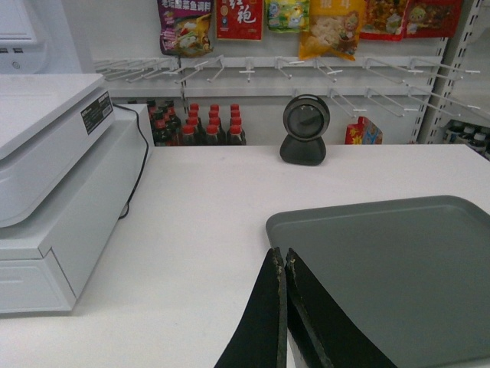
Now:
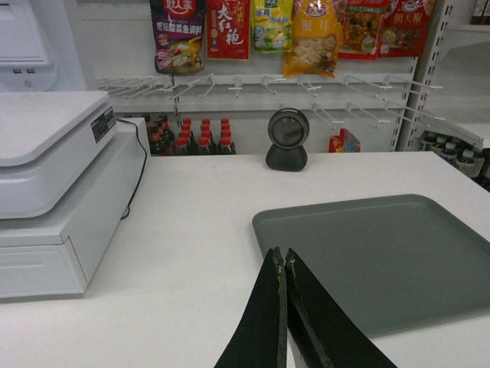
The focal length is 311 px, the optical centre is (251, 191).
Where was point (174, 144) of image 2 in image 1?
[181, 132]
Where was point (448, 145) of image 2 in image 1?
[477, 136]
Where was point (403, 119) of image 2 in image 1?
[428, 106]
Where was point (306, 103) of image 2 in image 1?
[322, 89]
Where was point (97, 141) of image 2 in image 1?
[89, 132]
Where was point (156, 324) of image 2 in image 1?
[154, 351]
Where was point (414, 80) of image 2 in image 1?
[443, 63]
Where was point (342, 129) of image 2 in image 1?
[361, 118]
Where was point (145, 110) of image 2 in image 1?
[150, 94]
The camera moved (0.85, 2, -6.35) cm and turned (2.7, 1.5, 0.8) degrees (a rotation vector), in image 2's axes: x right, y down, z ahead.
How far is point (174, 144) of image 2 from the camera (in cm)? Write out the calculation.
In image 1: (181, 132)
Lens distortion: small
Without the rotation = (181, 132) rotated by (-2.7, -1.5, -0.8) degrees = (172, 148)
Disparity in y = 148 - 144 = 4 px, too small to triangulate
Estimated depth: about 105.3 cm
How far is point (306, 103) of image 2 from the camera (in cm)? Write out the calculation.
In image 1: (322, 89)
Lens distortion: small
Without the rotation = (322, 89) rotated by (-2.7, -1.5, -0.8) degrees = (311, 105)
Disparity in x = 311 - 306 = 5 px, too small to triangulate
Estimated depth: about 115.1 cm
